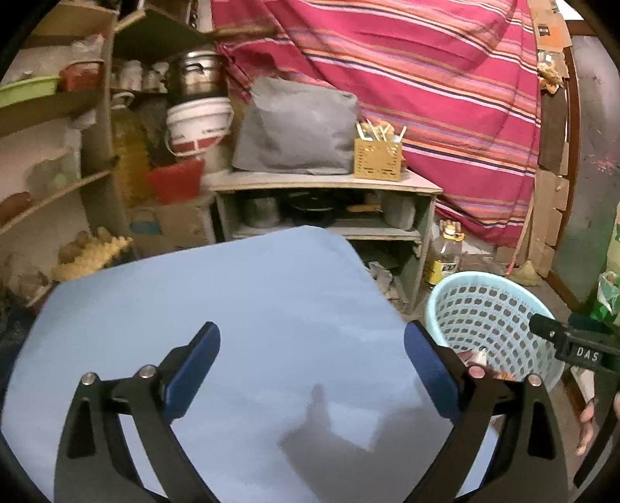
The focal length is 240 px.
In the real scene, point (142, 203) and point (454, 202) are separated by 145 cm, point to point.
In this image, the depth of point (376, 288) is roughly 35 cm.
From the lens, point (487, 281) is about 33 cm away.
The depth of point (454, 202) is 107 cm.
